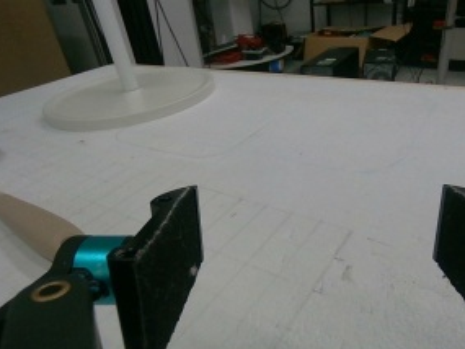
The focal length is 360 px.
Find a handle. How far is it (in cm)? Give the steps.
Pixel: (43, 229)
Edge pixels: (22, 236), (42, 209)
Size in pixels = √((42 - 22)² + (236 - 209)²) = 34 px
True size ≈ 2.0 cm
Depth = focal length · true size / size in pixels = 360 · 2.0 / 34 = 21.2 cm
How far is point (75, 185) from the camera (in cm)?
27.8
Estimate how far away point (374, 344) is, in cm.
14.0
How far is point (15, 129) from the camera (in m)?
0.406
